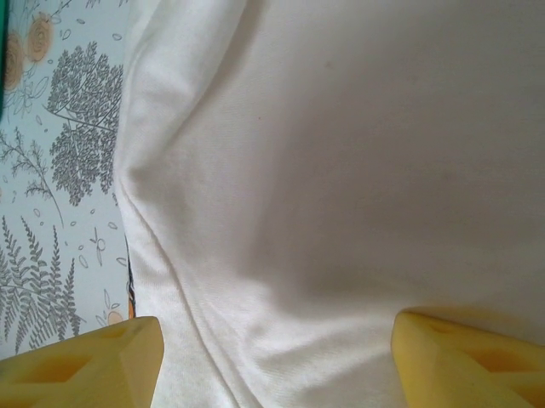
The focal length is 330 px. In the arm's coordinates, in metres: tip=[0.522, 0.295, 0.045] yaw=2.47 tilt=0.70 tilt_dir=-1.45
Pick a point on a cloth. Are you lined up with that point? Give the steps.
Cloth: at (329, 172)
Where the gripper would land if it went straight down: (308, 312)
Error right in the image: about 0.008 m
Error up in the image: about 0.046 m
Image right, in the arm's axes = (cos(yaw), sin(yaw)) = (cos(2.47), sin(2.47)) = (-0.783, 0.622)
Image up, in the arm's axes = (-sin(yaw), cos(yaw)) = (-0.622, -0.783)
Move = error right * image right + error up * image up = 0.008 * (-0.783, 0.622) + 0.046 * (-0.622, -0.783) = (-0.035, -0.031) m
Goal = tip + move = (0.522, 0.295) + (-0.035, -0.031) = (0.487, 0.264) m
Length of the move = sqrt((-0.035)^2 + (-0.031)^2) = 0.047 m
Lined up (within 0.02 m)? 0.047 >= 0.02, so no
